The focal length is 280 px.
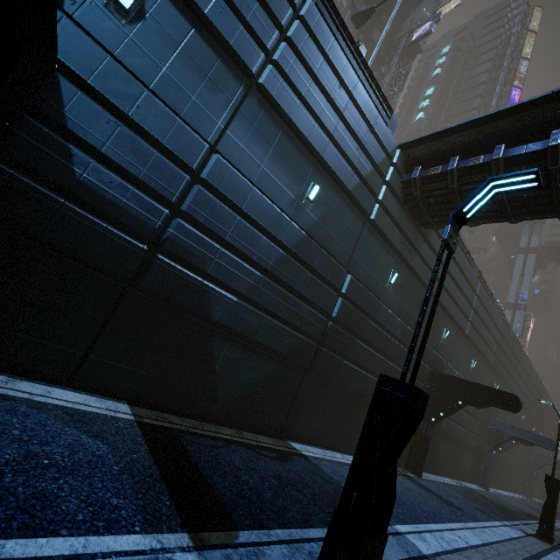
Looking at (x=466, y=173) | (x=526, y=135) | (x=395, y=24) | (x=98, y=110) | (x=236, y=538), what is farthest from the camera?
(x=395, y=24)

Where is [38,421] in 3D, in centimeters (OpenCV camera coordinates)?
(-338, 197, 391)

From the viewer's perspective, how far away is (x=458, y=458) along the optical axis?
60.0 feet

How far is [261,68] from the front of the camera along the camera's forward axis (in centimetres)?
784

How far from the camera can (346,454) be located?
1077cm

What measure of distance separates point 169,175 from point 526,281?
161 ft

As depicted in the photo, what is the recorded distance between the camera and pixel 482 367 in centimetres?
2030

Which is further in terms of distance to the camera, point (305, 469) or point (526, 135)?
point (526, 135)

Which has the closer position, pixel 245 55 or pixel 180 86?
pixel 180 86

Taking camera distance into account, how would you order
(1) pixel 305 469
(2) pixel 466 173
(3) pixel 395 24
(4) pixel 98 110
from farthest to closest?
(3) pixel 395 24 > (2) pixel 466 173 > (1) pixel 305 469 > (4) pixel 98 110

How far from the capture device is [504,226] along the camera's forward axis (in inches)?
1940

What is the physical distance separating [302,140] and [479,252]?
176 feet

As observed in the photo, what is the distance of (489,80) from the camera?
160ft

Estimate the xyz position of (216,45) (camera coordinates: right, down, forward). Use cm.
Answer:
(-154, -570, 679)

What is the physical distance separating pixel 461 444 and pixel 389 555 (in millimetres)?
18233

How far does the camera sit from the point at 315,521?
466cm

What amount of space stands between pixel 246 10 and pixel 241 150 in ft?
11.0

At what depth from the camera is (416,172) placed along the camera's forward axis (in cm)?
1109

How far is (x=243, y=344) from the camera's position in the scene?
305 inches

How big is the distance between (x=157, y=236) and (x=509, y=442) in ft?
88.2

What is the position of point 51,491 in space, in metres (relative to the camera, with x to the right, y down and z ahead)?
(-2.33, 2.15, 2.85)

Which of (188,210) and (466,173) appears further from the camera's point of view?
(466,173)

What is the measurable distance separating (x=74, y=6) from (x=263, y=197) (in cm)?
498
